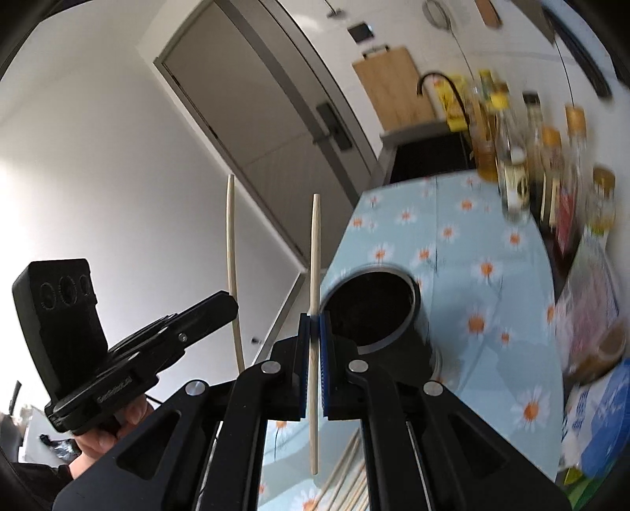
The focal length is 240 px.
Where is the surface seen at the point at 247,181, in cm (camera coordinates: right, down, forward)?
(-44.5, -55.1, 156.6)

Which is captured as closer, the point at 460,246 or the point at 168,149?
the point at 460,246

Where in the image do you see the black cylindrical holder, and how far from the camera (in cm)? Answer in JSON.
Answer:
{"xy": [374, 311], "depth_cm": 27.4}

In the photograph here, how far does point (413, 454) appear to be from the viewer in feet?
0.134

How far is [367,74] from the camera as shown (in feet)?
2.580

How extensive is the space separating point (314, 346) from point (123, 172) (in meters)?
1.440

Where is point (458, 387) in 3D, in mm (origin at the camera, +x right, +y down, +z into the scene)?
(188, 164, 238)

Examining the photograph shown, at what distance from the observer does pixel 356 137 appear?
1.083 meters

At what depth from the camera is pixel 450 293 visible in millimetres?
346

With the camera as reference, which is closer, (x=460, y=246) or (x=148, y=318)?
(x=460, y=246)

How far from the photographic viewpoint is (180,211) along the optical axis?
1.265 m

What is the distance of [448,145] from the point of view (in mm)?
826

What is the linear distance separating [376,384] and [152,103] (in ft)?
5.826

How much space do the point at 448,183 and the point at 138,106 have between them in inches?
66.34

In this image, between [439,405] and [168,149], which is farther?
[168,149]

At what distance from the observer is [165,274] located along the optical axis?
1.167 m

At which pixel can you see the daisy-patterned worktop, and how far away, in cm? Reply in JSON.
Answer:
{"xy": [488, 275], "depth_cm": 32.0}

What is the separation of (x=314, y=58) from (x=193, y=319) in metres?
1.194

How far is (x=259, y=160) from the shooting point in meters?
1.407
